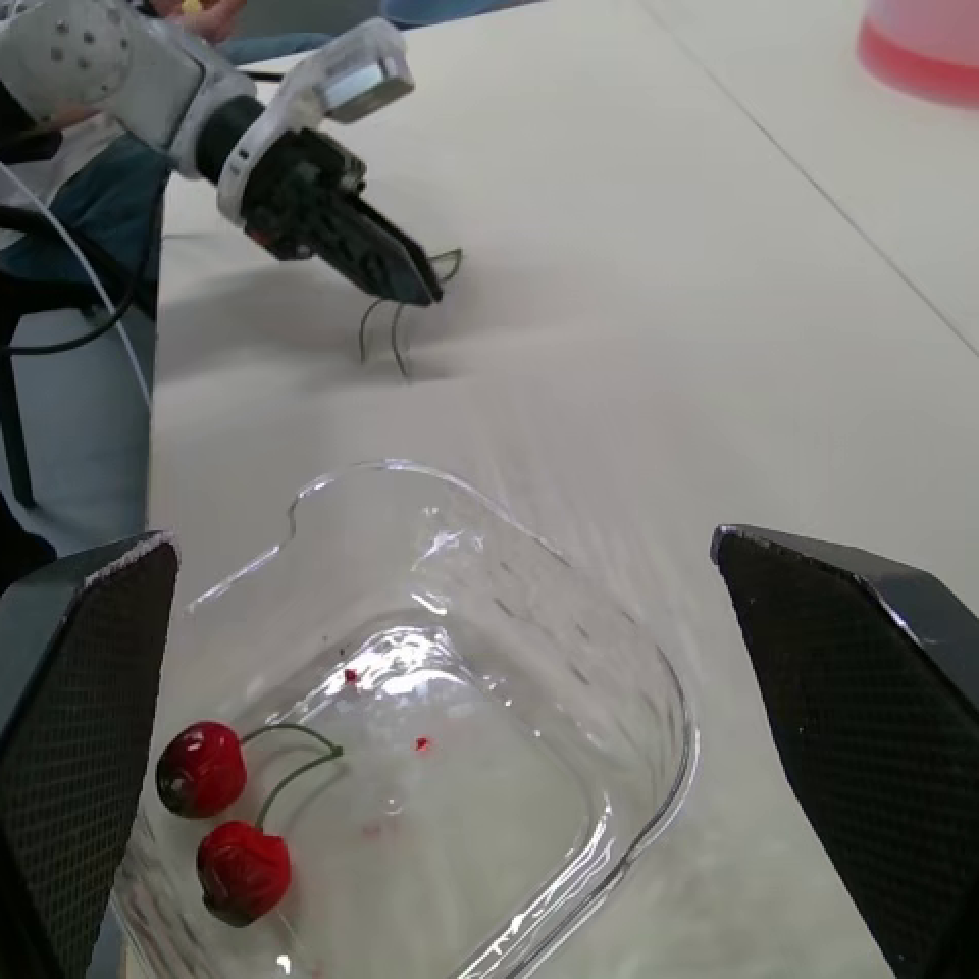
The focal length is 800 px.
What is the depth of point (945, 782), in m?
0.063
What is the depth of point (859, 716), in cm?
7.3
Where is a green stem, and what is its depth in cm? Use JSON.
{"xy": [339, 749], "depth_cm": 29.0}
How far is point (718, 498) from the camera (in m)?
0.332
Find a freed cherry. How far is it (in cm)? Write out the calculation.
Pixel: (202, 765)
Edge pixels: (200, 723), (200, 816)
Size in the image = 816 - 723 = 93 px
Real size ≈ 3.0 cm
Depth = focal length × real size / size in the image = 800 × 3.0 / 93 = 25.8 cm
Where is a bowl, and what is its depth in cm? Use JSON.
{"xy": [510, 723], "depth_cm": 28.6}
